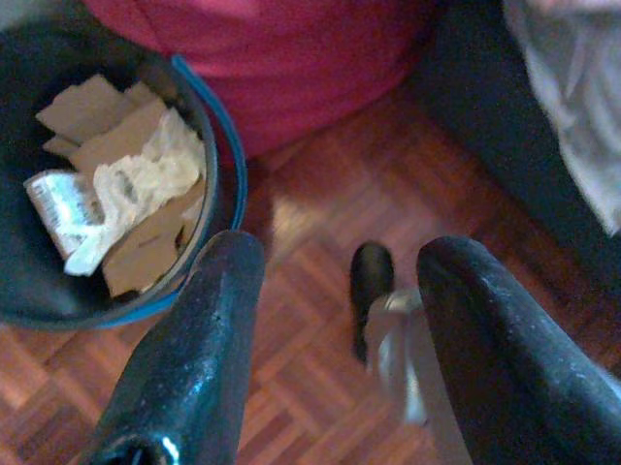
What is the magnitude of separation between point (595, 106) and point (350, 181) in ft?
1.13

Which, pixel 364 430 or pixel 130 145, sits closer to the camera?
pixel 130 145

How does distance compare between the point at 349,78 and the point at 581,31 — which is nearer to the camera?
the point at 581,31

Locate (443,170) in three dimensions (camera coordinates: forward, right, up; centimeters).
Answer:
(64.1, 22.2, 10.1)

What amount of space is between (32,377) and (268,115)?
56.4 centimetres

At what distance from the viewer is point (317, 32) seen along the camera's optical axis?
0.41m

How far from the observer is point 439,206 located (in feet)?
2.10

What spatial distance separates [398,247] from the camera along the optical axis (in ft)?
2.09

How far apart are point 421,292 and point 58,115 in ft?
1.60

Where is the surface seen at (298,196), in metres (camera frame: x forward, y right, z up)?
(0.642, -0.019, 0.059)

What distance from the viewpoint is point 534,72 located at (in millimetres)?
405

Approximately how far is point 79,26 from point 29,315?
0.29m

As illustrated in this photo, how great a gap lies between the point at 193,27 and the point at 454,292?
0.34 m

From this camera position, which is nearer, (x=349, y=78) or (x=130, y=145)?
(x=130, y=145)

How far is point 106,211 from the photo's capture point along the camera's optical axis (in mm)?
463

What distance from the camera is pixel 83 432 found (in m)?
0.62

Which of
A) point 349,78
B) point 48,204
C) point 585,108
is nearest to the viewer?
point 585,108

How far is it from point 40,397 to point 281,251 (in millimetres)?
453

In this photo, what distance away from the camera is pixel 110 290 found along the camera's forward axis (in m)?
0.47

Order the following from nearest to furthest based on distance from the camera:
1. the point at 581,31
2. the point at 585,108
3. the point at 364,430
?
the point at 581,31
the point at 585,108
the point at 364,430

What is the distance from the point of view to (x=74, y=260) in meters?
0.45

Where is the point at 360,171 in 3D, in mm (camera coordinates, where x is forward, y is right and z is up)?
(643, 84, 99)

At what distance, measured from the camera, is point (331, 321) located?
63.1 cm
